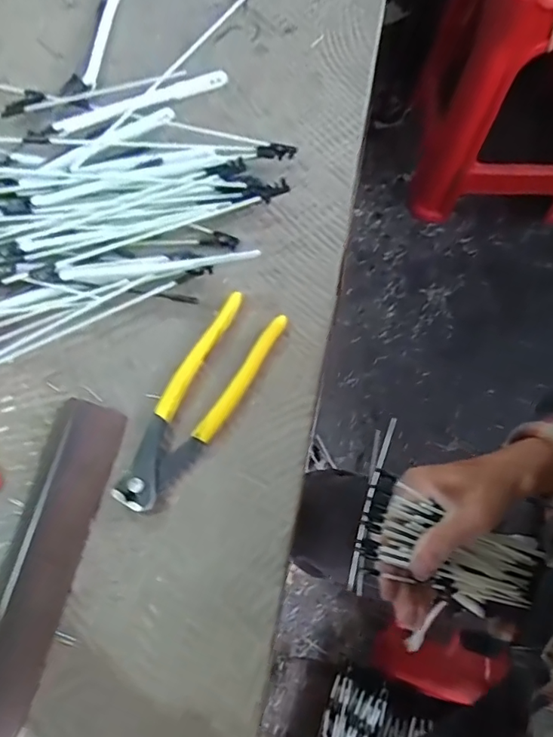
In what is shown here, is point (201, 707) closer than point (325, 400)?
Yes

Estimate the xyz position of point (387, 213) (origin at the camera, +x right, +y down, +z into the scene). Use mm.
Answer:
(285, -373, 1374)

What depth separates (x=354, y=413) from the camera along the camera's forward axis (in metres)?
1.172

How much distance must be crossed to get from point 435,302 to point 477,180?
0.891ft

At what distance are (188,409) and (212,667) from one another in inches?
6.64

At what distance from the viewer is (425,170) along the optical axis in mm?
1306

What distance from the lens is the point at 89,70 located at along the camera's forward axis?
485mm

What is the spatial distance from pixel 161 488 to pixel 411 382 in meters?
0.937

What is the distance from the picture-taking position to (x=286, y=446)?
343 millimetres

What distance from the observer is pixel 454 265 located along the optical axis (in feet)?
4.248

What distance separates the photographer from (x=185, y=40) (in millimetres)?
487

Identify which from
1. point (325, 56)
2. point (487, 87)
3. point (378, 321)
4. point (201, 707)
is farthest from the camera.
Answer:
point (378, 321)

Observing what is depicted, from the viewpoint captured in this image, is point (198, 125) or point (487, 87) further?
point (487, 87)

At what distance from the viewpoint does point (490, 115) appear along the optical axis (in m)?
1.076

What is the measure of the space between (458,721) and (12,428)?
1.753ft

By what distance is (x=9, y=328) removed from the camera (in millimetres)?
386

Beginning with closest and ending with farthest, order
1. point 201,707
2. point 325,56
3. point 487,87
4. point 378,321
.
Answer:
point 201,707
point 325,56
point 487,87
point 378,321

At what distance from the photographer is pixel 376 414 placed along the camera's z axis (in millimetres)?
1175

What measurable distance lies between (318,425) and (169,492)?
32.92 inches

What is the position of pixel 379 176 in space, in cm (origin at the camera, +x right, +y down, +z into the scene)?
(26.9, -47.6, 141.5)

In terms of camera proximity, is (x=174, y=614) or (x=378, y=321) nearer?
(x=174, y=614)

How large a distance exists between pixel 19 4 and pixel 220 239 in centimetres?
32.7

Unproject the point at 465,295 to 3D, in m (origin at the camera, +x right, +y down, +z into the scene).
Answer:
(0.459, -0.160, 1.266)
